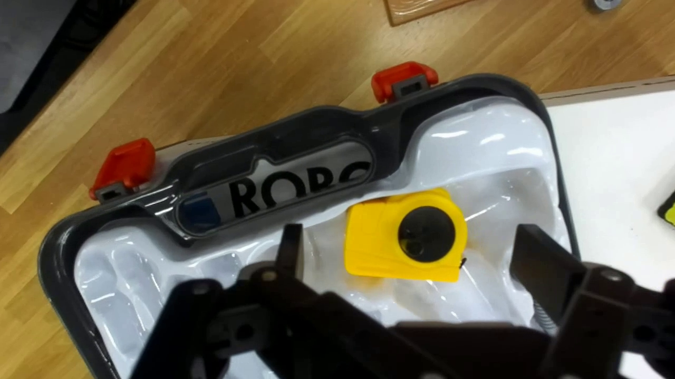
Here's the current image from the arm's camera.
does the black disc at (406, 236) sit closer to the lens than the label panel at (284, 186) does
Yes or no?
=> Yes
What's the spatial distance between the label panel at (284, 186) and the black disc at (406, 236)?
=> 84 mm
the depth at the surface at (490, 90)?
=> 192 mm
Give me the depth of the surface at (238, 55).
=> 328 mm
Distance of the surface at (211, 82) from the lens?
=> 334 mm
